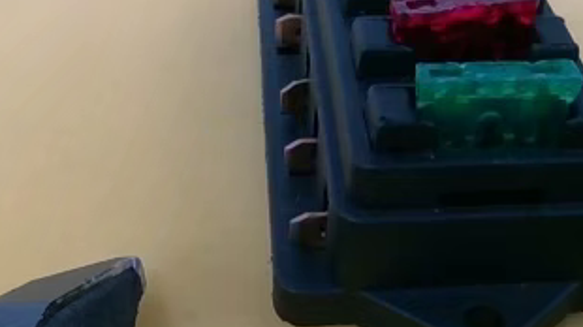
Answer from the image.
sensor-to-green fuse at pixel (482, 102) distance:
9.3 cm
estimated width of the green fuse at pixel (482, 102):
1.1 cm
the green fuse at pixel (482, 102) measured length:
2.0 cm
